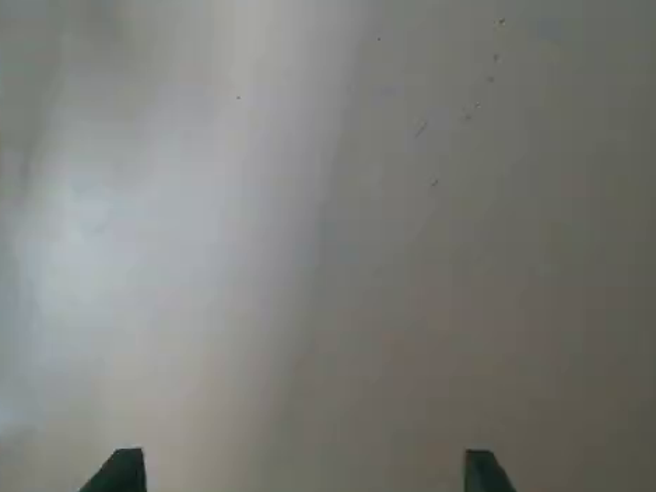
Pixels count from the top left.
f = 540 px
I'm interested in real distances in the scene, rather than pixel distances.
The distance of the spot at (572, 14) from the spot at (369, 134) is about 22.8 centimetres.
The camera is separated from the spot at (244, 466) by 63.5 centimetres.
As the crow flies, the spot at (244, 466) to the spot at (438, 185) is 39.6 centimetres.
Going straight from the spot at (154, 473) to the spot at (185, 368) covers 14.3 centimetres.
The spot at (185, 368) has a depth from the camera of 62.3 centimetres.
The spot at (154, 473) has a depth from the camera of 64.6 centimetres.
